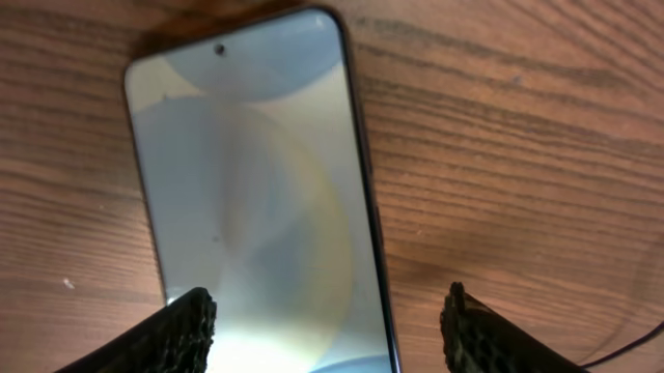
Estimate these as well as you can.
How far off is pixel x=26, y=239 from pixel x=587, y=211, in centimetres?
Approximately 29.1 cm.

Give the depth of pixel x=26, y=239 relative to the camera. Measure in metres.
It's roughly 0.151 m from the lens.

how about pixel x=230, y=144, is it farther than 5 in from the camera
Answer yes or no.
No.

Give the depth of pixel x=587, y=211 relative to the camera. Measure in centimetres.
19.5 cm from the camera.

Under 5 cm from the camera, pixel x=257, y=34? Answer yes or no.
No.

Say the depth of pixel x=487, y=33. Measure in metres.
Roughly 0.124 m from the viewpoint.

